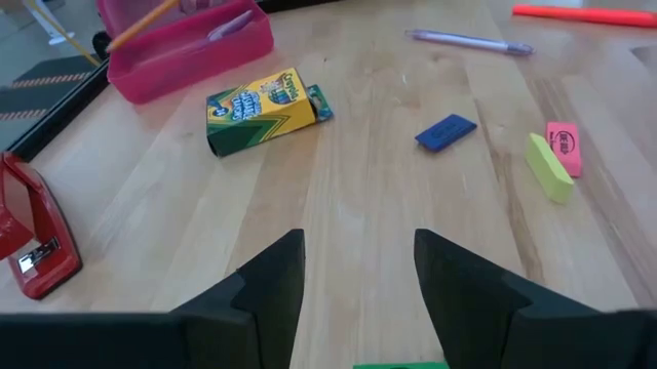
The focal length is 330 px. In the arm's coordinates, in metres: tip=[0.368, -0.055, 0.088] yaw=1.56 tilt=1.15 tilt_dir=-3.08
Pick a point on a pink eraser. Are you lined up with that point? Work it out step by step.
Pink eraser: pixel (564, 147)
Where the gripper would land if lowered vertically: (380, 344)
Gap right in the picture ~ 0.139 m
Gap up in the picture ~ 0.115 m
Picture right, in the arm's axes = (cos(yaw), sin(yaw)) = (cos(1.56), sin(1.56)) = (0.011, 1.000)
Picture up, in the arm's axes = (-sin(yaw), cos(yaw)) = (-1.000, 0.011)
Move = gap right * picture right + gap up * picture up = 0.139 * (0.011, 1.000) + 0.115 * (-1.000, 0.011) = (-0.113, 0.140) m
Goal = tip + move = (0.368, -0.055) + (-0.113, 0.140) = (0.255, 0.085) m
Distance to move = sqrt((-0.113)**2 + 0.140**2) = 0.180 m
Lined up (within 0.02 m)? 0.180 >= 0.02, so no
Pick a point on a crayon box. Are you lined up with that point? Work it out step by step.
Crayon box: pixel (261, 108)
Where the gripper would land if lowered vertically: (380, 344)
Gap right in the picture ~ -0.084 m
Gap up in the picture ~ 0.201 m
Picture right, in the arm's axes = (cos(yaw), sin(yaw)) = (cos(1.56), sin(1.56)) = (0.011, 1.000)
Picture up, in the arm's axes = (-sin(yaw), cos(yaw)) = (-1.000, 0.011)
Move = gap right * picture right + gap up * picture up = -0.084 * (0.011, 1.000) + 0.201 * (-1.000, 0.011) = (-0.202, -0.082) m
Goal = tip + move = (0.368, -0.055) + (-0.202, -0.082) = (0.166, -0.137) m
Distance to move = sqrt((-0.202)**2 + (-0.082)**2) = 0.218 m
Lined up (within 0.02 m)? 0.218 >= 0.02, so no
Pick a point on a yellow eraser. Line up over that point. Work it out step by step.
Yellow eraser: pixel (550, 167)
Where the gripper would land if lowered vertically: (380, 344)
Gap right in the picture ~ 0.117 m
Gap up in the picture ~ 0.089 m
Picture right, in the arm's axes = (cos(yaw), sin(yaw)) = (cos(1.56), sin(1.56)) = (0.011, 1.000)
Picture up, in the arm's axes = (-sin(yaw), cos(yaw)) = (-1.000, 0.011)
Move = gap right * picture right + gap up * picture up = 0.117 * (0.011, 1.000) + 0.089 * (-1.000, 0.011) = (-0.088, 0.118) m
Goal = tip + move = (0.368, -0.055) + (-0.088, 0.118) = (0.280, 0.063) m
Distance to move = sqrt((-0.088)**2 + 0.118**2) = 0.147 m
Lined up before the move (within 0.02 m)? 0.147 >= 0.02, so no
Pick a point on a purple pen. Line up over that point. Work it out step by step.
Purple pen: pixel (467, 41)
Where the gripper would land if lowered vertically: (380, 344)
Gap right in the picture ~ 0.125 m
Gap up in the picture ~ 0.291 m
Picture right, in the arm's axes = (cos(yaw), sin(yaw)) = (cos(1.56), sin(1.56)) = (0.011, 1.000)
Picture up, in the arm's axes = (-sin(yaw), cos(yaw)) = (-1.000, 0.011)
Move = gap right * picture right + gap up * picture up = 0.125 * (0.011, 1.000) + 0.291 * (-1.000, 0.011) = (-0.290, 0.128) m
Goal = tip + move = (0.368, -0.055) + (-0.290, 0.128) = (0.078, 0.073) m
Distance to move = sqrt((-0.290)**2 + 0.128**2) = 0.317 m
Lined up before the move (within 0.02 m)? 0.317 >= 0.02, so no
